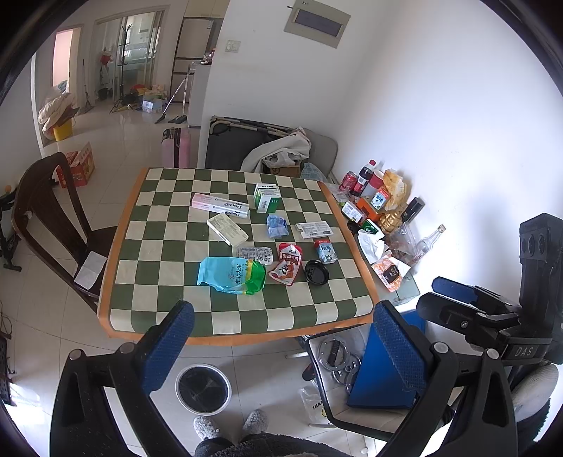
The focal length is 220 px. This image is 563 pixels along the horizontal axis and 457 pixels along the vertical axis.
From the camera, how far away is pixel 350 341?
2.907 feet

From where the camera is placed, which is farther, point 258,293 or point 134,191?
point 134,191

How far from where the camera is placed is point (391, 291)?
0.735m

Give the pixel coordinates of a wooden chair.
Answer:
[46,211]

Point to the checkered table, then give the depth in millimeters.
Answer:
[144, 294], 486 millimeters

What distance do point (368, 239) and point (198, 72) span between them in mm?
2646

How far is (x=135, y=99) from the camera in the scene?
8.536 ft

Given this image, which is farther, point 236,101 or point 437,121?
point 236,101

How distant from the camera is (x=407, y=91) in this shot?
0.774m

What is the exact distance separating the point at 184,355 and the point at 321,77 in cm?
197.5

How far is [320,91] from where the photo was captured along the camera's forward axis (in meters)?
1.265

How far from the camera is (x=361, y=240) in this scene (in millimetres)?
821

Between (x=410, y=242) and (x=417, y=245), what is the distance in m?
0.036

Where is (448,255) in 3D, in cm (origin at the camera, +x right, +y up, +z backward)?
(67.0, -6.4, -67.9)

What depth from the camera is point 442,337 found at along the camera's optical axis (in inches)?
25.16

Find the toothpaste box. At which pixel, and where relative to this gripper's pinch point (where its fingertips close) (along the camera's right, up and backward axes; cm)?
[220,204], offset (-22.3, 16.2, -61.8)

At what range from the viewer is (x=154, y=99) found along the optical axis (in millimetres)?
2588

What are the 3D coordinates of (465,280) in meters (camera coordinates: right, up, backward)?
(0.699, -0.154, -0.593)

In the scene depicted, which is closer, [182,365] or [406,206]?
[406,206]

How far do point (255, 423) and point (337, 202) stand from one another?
1220mm
